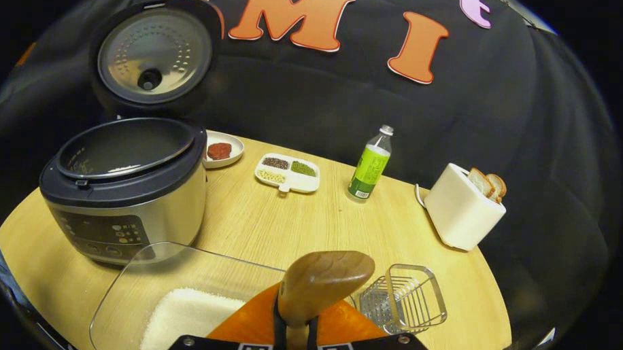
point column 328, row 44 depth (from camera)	55.4 cm.
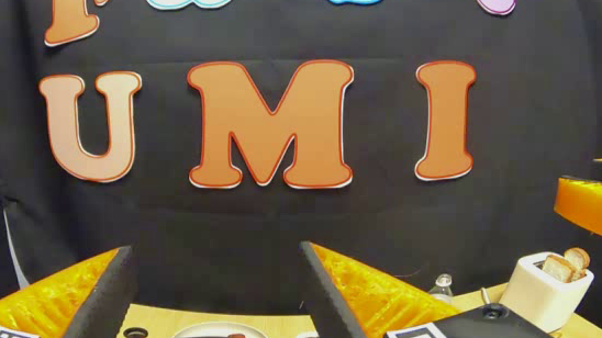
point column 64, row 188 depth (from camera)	82.3 cm.
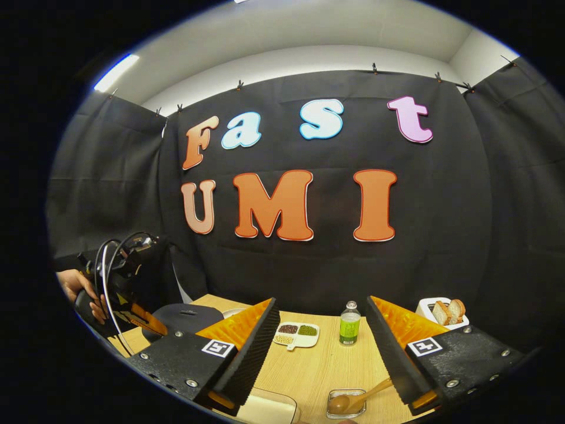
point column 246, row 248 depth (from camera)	83.4 cm.
